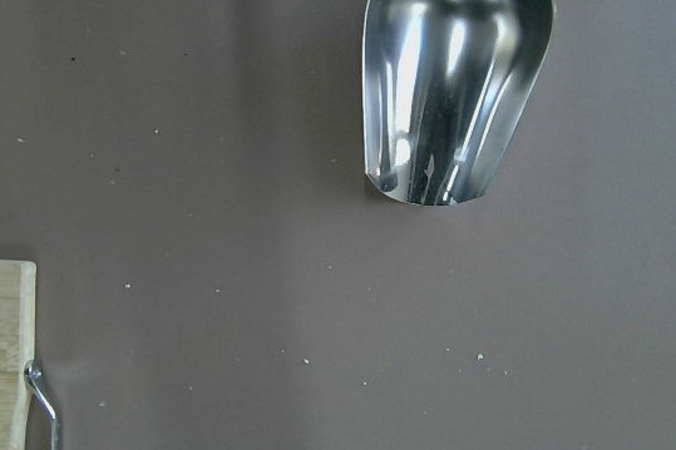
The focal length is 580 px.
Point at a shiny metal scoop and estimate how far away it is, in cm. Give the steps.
Pixel: (457, 69)
Edge pixels: (363, 55), (544, 55)
Size in the image = 544 - 363 = 181 px
True size: about 9.5 cm
Depth = focal length * true size / size in the image = 580 * 9.5 / 181 = 30.4 cm
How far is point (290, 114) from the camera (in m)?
0.348
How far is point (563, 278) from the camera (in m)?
0.339
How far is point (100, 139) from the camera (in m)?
0.356
